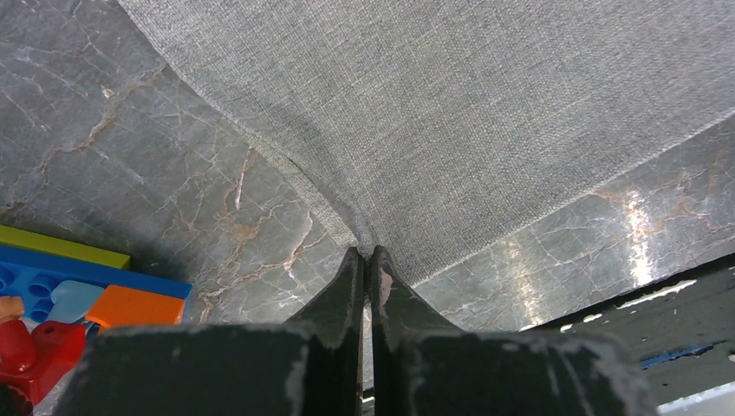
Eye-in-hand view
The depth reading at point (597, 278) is 21.0 centimetres.
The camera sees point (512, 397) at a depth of 3.0 centimetres.
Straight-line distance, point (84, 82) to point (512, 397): 17.6 centimetres.
